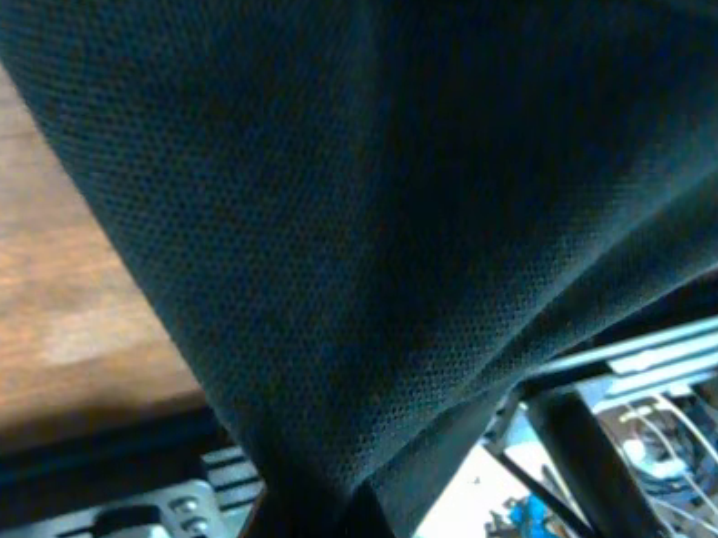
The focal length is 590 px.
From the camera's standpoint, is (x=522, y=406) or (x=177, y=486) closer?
(x=177, y=486)

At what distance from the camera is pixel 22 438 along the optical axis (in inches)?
7.45

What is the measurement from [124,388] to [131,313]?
37 mm

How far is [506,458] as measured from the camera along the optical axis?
26.4 cm

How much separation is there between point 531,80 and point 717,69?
0.050 metres

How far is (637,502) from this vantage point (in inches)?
8.72

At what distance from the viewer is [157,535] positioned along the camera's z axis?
0.216 meters

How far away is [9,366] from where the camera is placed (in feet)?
0.535

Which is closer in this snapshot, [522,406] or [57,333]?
[57,333]

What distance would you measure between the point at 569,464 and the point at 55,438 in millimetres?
192

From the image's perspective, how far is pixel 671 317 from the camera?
25.1cm

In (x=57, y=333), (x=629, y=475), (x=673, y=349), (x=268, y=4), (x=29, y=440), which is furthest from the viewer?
(x=673, y=349)

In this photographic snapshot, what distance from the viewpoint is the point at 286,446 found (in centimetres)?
9.0

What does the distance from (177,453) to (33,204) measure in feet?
0.337

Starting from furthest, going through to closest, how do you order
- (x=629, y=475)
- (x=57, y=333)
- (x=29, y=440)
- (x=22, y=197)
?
1. (x=629, y=475)
2. (x=29, y=440)
3. (x=57, y=333)
4. (x=22, y=197)

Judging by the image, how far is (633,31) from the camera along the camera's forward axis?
0.449ft

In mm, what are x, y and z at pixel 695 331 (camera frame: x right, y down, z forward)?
(142, 27, 258)

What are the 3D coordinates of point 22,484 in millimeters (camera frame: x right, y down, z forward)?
(-108, 69, 183)

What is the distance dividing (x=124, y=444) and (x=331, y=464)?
13.9 centimetres

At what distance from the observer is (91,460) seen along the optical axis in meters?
0.194

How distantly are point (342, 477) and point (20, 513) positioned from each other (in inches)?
5.91

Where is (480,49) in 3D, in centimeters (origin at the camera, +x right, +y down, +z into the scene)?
(2.6, -4.6, 12.6)

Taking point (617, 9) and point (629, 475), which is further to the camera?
point (629, 475)
